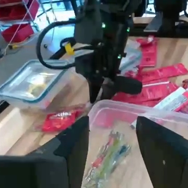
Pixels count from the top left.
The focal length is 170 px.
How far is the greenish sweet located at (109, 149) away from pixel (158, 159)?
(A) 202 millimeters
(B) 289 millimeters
B
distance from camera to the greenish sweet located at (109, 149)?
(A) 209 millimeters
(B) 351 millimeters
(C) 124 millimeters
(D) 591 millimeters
B
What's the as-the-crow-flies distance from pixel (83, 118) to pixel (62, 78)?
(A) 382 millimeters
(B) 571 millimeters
A
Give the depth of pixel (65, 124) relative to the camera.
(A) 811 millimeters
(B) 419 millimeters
B
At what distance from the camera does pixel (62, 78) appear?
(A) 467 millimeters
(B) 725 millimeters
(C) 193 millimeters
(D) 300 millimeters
A
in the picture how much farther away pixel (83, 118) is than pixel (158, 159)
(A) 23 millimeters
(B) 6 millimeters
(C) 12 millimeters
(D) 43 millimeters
A
